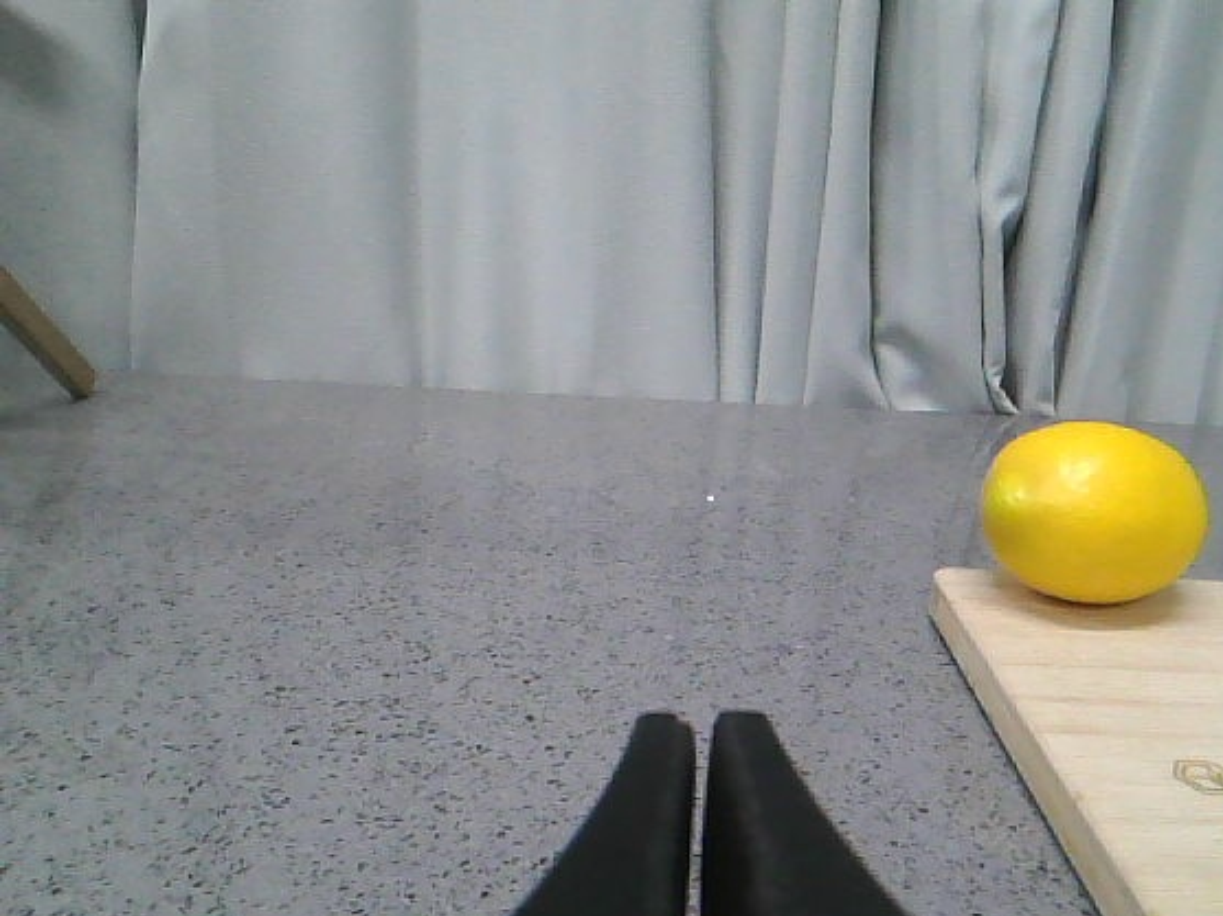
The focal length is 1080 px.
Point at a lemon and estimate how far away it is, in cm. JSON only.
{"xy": [1096, 512], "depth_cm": 35.6}
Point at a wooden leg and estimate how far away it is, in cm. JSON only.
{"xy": [45, 334], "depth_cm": 59.0}
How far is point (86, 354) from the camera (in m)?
0.700
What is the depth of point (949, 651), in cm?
39.4
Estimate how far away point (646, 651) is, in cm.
38.0
